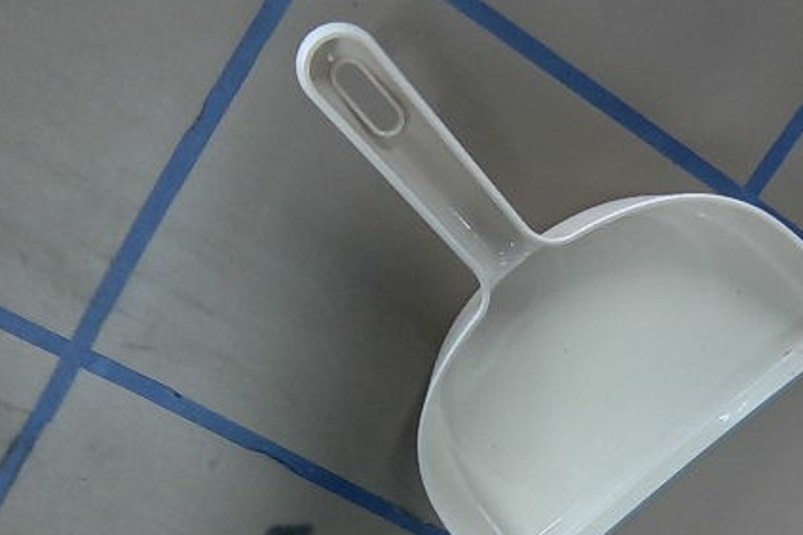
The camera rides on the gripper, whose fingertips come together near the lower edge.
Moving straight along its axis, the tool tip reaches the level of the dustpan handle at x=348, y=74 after 10.2 inches.
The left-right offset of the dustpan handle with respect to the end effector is 3.7 inches to the left.
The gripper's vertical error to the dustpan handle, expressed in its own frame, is 3.6 inches up.
